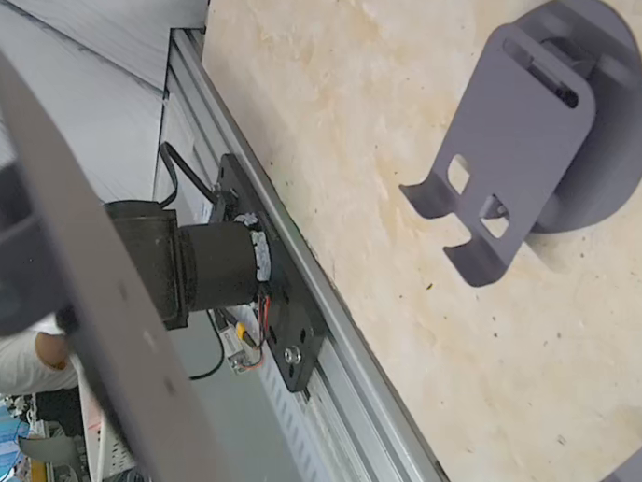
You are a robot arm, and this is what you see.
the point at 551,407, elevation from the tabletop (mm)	0
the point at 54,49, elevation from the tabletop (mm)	125
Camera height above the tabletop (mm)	200
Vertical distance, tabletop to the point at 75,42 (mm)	105
